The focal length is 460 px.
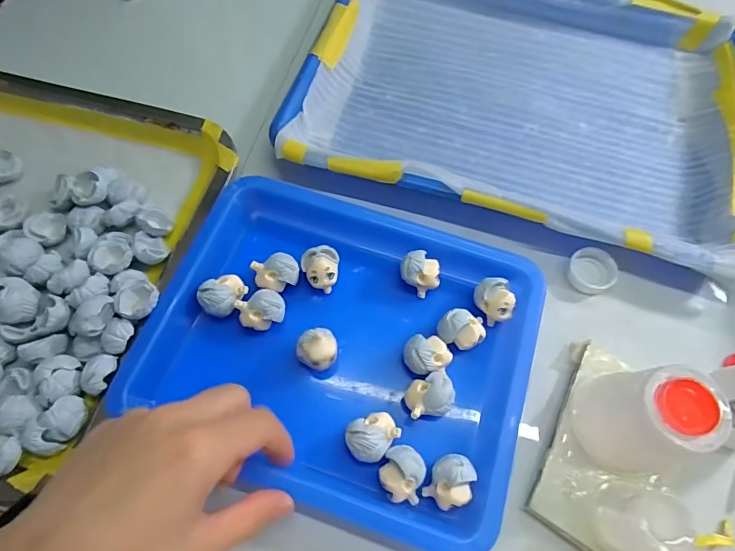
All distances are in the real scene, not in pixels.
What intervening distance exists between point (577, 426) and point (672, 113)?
27.5 centimetres

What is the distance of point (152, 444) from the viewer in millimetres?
178

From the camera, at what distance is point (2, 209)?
1.010ft

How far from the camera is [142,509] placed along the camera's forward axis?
16.5cm

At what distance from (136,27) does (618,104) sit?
44.4 cm

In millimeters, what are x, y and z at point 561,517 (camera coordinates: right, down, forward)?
(104, 130, 244)

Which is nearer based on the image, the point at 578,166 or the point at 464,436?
the point at 464,436

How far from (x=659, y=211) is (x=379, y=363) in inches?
9.20

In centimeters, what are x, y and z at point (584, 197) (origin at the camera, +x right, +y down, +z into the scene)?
(15.9, -5.7, 33.4)

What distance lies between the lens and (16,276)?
282 millimetres

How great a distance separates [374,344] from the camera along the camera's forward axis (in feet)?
0.95

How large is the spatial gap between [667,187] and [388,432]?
27.7cm

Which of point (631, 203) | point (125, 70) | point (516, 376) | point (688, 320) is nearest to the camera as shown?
point (516, 376)

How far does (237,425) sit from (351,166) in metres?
0.18

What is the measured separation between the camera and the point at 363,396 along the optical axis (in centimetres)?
27.8

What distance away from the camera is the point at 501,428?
0.25m

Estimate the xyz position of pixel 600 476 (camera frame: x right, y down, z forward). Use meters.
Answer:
(0.130, 0.112, 0.253)

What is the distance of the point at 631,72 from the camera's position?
389 mm

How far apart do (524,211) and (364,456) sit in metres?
0.18

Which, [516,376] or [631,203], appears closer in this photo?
[516,376]

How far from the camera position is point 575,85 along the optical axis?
380 millimetres

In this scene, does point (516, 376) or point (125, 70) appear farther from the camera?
point (125, 70)

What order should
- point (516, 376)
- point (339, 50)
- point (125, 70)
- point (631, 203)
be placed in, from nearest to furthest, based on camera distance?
point (516, 376) → point (631, 203) → point (339, 50) → point (125, 70)
